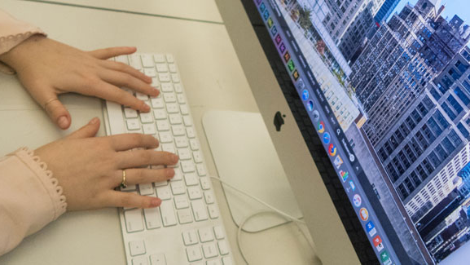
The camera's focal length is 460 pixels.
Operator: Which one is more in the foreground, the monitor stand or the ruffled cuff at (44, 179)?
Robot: ruffled cuff
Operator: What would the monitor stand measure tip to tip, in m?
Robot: 0.196
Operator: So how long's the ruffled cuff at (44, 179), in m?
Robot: 0.089
